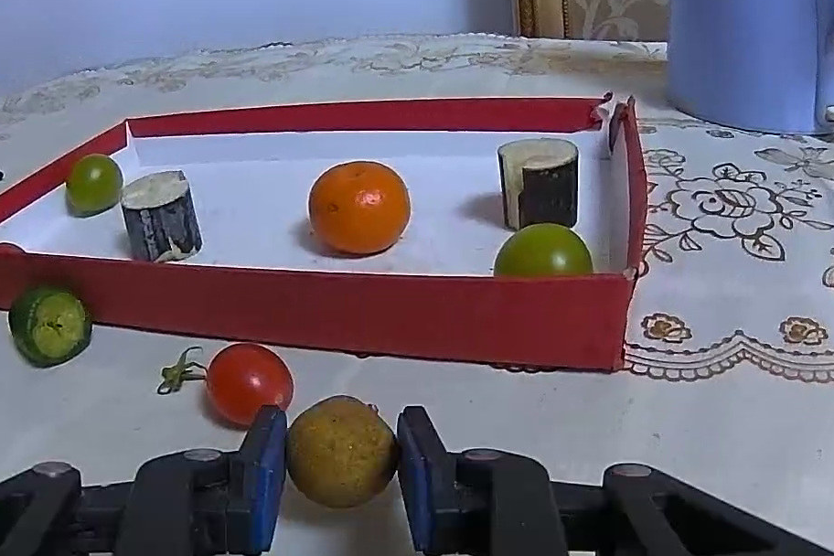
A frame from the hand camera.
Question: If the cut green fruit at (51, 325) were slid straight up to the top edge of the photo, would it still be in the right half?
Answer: no

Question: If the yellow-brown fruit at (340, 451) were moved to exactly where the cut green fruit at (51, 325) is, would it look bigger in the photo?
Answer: no

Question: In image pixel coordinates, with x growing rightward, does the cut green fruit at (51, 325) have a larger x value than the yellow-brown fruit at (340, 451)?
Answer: no

